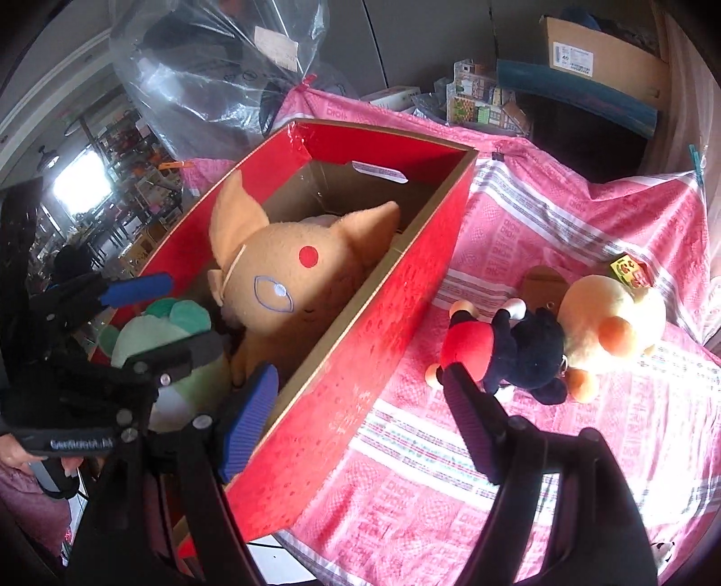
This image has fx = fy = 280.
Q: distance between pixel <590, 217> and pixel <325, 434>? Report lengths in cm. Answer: The actual distance between pixel <590, 217> and pixel <325, 434> is close to 56.4 cm.
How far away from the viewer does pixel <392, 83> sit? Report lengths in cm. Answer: The depth of pixel <392, 83> is 84.7 cm.
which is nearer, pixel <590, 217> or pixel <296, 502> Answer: Of pixel <590, 217> and pixel <296, 502>, the lower depth value goes to pixel <296, 502>.
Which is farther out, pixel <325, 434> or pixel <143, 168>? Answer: Out of pixel <325, 434> and pixel <143, 168>, the one further from the camera is pixel <143, 168>.
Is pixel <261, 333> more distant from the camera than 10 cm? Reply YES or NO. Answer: YES
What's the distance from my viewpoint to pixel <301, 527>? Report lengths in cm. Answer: From the viewpoint of this photo, pixel <301, 527> is 27.9 cm away.
